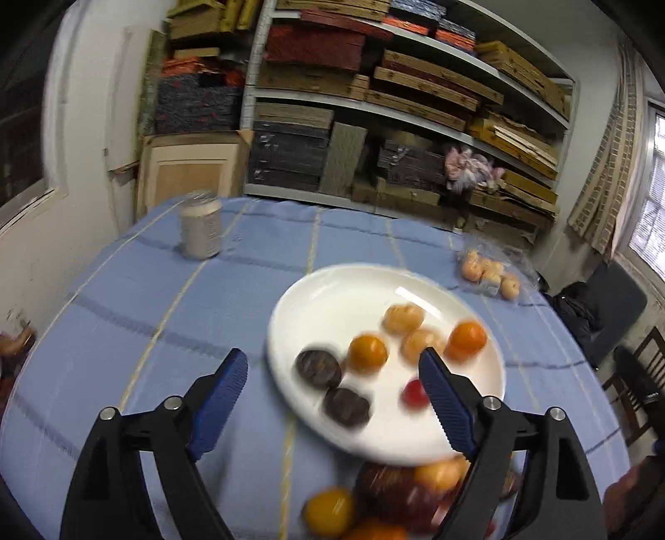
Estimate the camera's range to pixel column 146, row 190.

41.3in

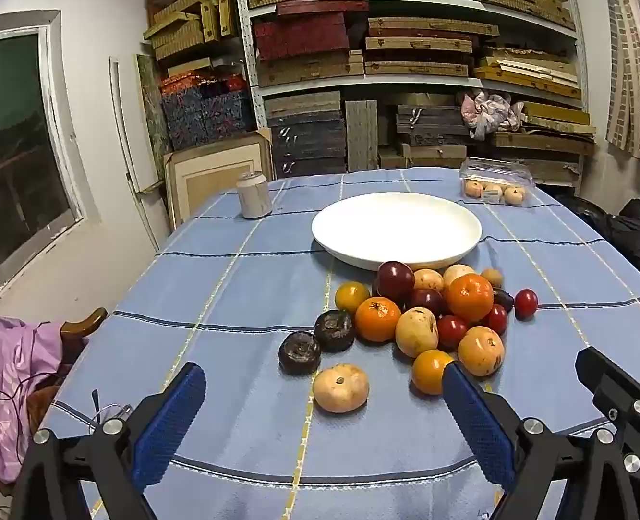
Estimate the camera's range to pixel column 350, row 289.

12.1in

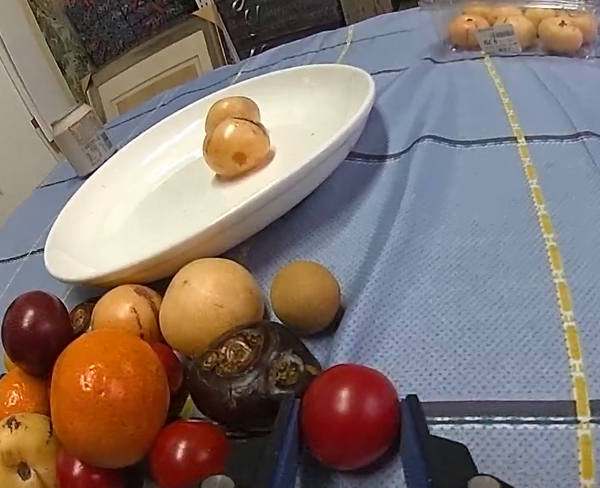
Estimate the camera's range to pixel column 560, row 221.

6.1in

